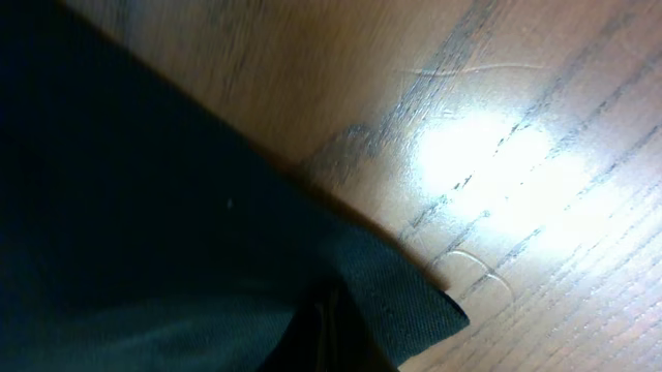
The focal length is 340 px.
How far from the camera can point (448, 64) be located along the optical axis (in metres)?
0.07

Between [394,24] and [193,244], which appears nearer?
[394,24]

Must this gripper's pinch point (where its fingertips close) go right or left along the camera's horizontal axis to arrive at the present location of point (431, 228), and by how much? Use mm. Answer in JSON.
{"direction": "right", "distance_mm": 27}

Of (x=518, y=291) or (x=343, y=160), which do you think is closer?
(x=343, y=160)

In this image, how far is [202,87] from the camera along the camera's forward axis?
69 mm

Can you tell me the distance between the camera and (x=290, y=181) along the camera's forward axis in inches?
3.16

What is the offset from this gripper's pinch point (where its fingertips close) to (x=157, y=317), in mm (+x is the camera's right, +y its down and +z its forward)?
(-49, 4, 2)

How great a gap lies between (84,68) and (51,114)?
0.01 m

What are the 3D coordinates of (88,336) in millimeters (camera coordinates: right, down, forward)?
(-72, 45, 99)

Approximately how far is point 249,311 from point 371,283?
3.7 centimetres

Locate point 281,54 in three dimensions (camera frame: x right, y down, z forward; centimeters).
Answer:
(-0.9, -2.6, 6.6)

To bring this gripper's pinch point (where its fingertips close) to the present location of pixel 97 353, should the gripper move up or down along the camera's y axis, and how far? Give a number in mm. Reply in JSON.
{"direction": "down", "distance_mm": 18}

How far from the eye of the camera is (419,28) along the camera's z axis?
0.06 metres

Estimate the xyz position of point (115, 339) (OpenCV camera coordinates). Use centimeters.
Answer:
(-6.5, 4.7, 10.1)

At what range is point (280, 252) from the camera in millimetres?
88

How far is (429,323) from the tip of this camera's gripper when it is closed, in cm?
3.3

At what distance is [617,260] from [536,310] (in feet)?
0.09

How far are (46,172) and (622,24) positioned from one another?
123 millimetres

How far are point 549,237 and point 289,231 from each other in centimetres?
6.9

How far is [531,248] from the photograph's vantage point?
0.297ft

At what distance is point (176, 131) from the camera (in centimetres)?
7.2

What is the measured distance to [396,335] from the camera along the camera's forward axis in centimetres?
10.4

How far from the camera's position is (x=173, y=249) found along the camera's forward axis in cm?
8.6

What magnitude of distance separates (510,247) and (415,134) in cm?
4.4
